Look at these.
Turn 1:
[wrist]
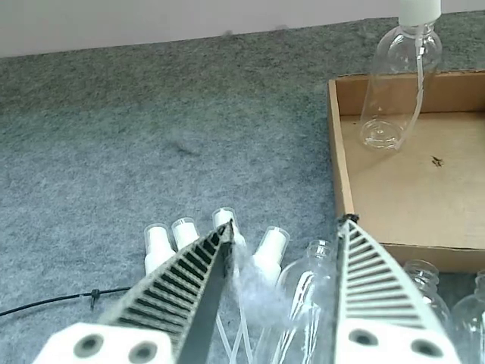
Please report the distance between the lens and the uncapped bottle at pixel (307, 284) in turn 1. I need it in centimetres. 20.2
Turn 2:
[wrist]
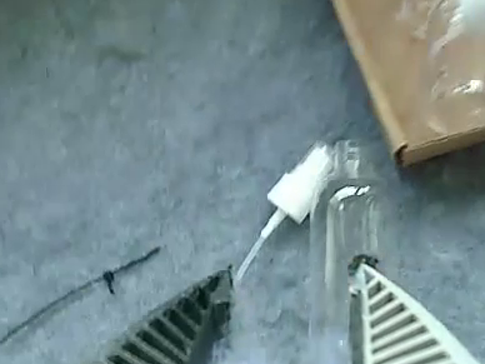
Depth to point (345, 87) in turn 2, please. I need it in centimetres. 30.9
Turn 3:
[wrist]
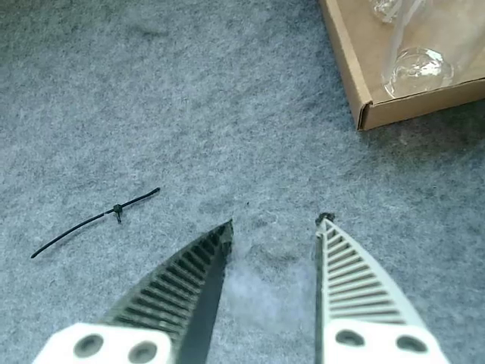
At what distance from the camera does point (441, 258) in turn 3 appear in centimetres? 18.8
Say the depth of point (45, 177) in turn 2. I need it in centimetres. 34.5
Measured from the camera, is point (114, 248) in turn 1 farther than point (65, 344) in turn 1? Yes.
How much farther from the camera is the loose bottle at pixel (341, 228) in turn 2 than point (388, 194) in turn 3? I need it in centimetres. 9.3
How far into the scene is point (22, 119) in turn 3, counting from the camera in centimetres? 28.4
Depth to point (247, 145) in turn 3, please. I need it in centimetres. 22.8
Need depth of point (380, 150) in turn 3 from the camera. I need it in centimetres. 20.6
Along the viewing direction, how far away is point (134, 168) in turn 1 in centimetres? 30.3
